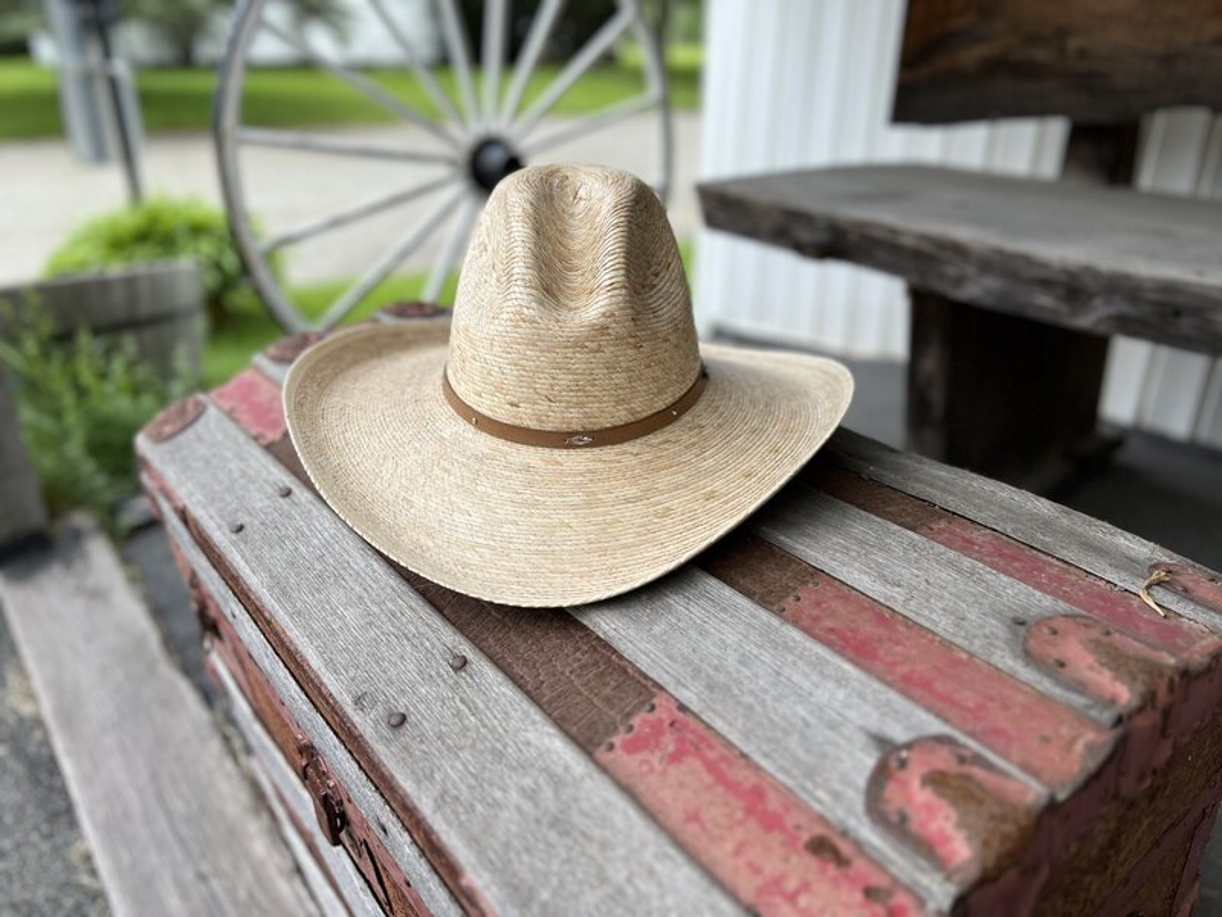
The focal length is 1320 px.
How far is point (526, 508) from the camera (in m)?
0.80
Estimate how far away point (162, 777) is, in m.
1.15
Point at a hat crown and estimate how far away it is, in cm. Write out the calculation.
Position in the image: (572, 303)
Opposite edges: (565, 428), (581, 168)
Span in pixels = √((581 − 565)² + (428 − 168)²) = 260 px
Physical span ≈ 16.0 cm
Distance from the camera = focal length × physical span ÷ span in pixels = 1320 × 16.0 ÷ 260 = 81.2 cm
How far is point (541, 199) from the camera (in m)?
0.83
